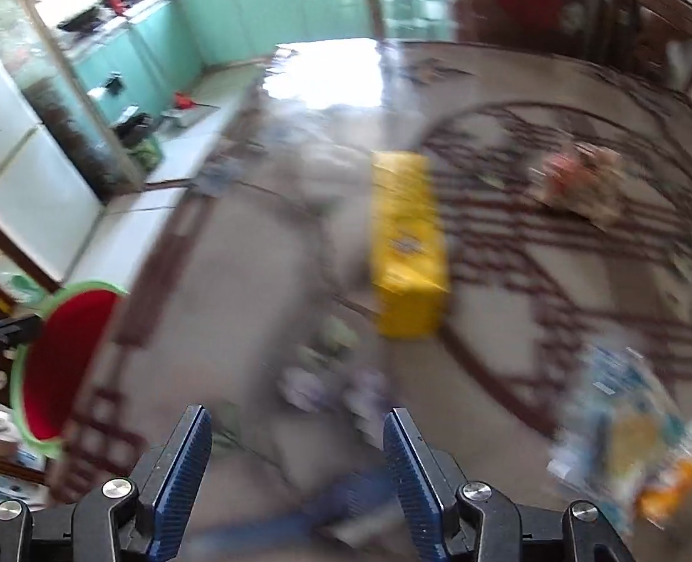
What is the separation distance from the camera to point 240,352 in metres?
0.278

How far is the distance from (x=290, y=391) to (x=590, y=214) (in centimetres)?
29.9

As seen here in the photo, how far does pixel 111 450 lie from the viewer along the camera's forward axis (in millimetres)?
239

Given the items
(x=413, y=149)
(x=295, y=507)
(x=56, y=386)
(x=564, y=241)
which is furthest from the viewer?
(x=56, y=386)

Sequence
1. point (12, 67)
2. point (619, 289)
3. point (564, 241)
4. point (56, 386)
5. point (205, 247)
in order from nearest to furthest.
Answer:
point (619, 289) < point (564, 241) < point (205, 247) < point (56, 386) < point (12, 67)

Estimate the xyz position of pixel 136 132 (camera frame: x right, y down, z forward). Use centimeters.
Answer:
(-101.7, -77.6, 163.2)

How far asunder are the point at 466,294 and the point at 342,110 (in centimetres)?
29.6

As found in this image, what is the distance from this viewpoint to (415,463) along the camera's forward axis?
8.9 cm

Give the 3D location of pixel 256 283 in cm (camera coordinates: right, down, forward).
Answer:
(-7.3, 0.1, 31.3)

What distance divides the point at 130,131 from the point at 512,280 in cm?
199.0

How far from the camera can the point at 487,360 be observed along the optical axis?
250 mm

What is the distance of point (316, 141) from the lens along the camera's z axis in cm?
42.0

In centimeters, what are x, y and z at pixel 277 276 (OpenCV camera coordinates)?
(-5.6, -0.4, 31.4)

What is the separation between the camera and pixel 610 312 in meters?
0.256

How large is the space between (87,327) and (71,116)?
4.904ft

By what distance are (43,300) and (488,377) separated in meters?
1.892

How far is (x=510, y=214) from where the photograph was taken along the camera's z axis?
12.71 inches

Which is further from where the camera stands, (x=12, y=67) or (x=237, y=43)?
(x=237, y=43)

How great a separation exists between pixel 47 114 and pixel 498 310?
203.7cm

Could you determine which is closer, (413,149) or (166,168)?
(413,149)

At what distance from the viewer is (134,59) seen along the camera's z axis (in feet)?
5.614

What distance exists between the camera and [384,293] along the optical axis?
0.741 ft

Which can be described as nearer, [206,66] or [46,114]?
[46,114]
